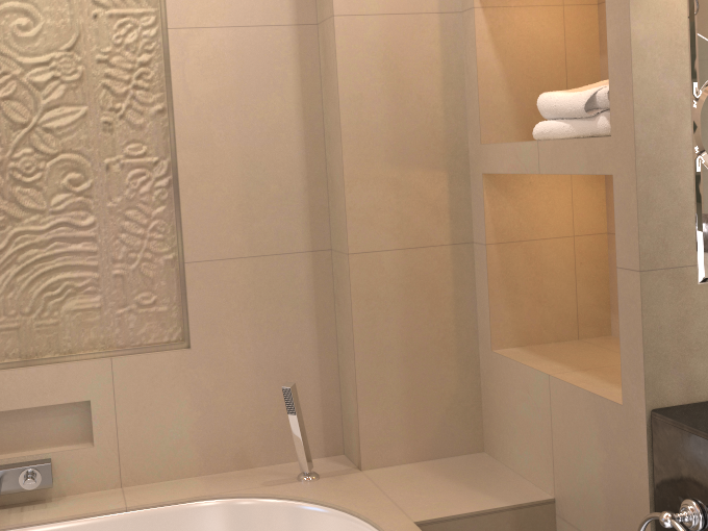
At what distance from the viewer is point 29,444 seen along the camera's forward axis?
248 centimetres

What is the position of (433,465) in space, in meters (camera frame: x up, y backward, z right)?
(-0.55, -2.60, 0.22)

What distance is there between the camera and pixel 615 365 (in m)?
2.35

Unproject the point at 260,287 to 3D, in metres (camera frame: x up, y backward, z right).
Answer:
(-0.06, -2.59, -0.26)

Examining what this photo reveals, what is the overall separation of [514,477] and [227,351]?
2.75ft

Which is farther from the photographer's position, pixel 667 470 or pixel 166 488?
pixel 166 488

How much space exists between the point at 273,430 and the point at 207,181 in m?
0.73

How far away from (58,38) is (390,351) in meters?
1.23

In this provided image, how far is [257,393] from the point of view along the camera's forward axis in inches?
103

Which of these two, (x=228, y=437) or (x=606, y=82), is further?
(x=228, y=437)

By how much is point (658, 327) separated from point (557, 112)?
0.58m

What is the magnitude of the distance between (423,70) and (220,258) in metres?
0.76

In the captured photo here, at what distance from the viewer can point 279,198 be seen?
258 cm

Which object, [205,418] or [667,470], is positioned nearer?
[667,470]

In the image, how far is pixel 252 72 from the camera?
2.52 metres

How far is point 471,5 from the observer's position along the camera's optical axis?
8.14 feet

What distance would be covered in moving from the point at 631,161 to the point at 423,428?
1.06 metres

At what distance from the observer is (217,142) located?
98.9 inches

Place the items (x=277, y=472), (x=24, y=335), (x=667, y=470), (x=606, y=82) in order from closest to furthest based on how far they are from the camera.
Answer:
(x=667, y=470)
(x=606, y=82)
(x=24, y=335)
(x=277, y=472)

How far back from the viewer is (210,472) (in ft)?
8.53

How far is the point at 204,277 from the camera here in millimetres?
2540

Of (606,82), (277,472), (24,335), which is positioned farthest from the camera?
(277,472)

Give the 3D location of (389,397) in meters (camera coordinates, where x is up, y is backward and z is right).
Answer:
(-0.36, -2.59, 0.10)
